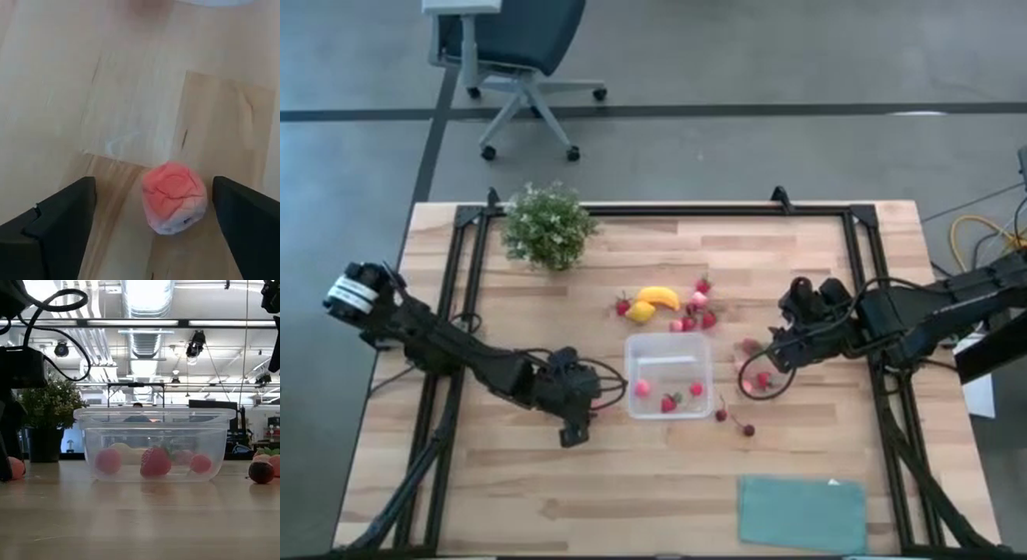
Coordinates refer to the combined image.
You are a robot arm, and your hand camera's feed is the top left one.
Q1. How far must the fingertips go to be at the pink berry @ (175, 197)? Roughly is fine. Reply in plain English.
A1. The distance separating the pink berry @ (175, 197) from the fingertips is 0.02 m.

